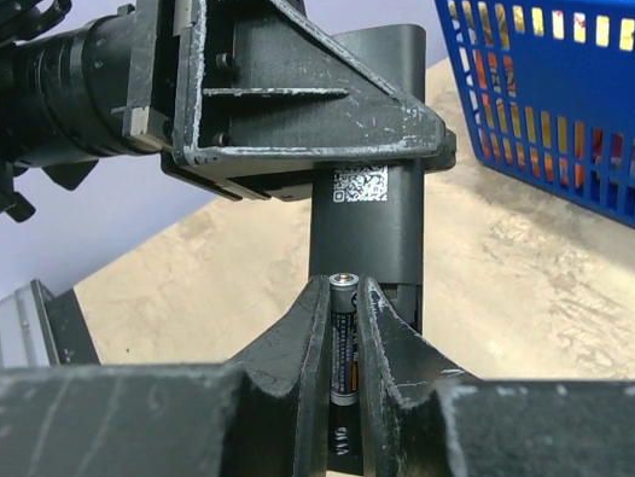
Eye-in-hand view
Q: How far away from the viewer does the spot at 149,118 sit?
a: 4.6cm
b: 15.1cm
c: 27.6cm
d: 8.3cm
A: b
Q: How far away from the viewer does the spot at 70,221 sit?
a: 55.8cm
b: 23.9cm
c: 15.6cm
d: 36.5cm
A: a
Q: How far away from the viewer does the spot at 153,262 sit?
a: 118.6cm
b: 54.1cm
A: b
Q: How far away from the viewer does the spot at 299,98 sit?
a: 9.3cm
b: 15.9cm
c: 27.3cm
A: b
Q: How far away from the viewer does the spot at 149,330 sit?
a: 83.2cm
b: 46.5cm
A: b
